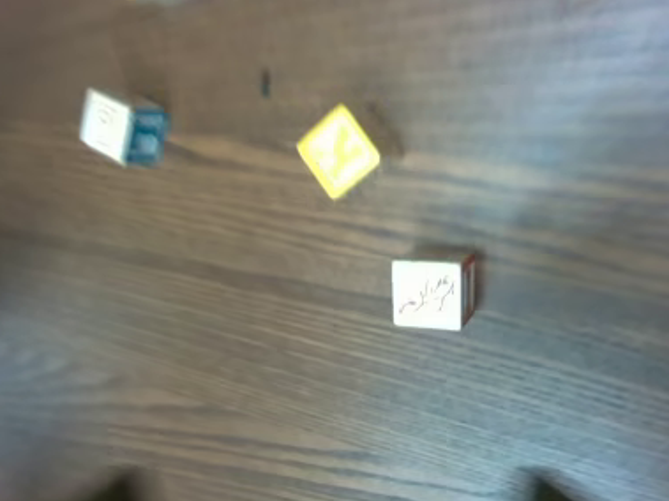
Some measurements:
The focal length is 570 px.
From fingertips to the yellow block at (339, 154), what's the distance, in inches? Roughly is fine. 7
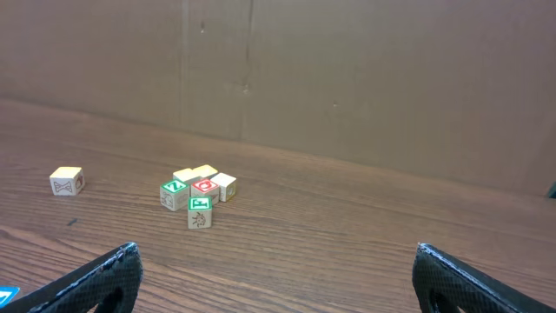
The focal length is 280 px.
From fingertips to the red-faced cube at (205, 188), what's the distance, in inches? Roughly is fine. 13
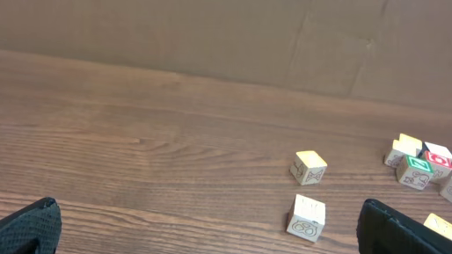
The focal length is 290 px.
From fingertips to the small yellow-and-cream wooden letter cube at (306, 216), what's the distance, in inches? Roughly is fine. 9
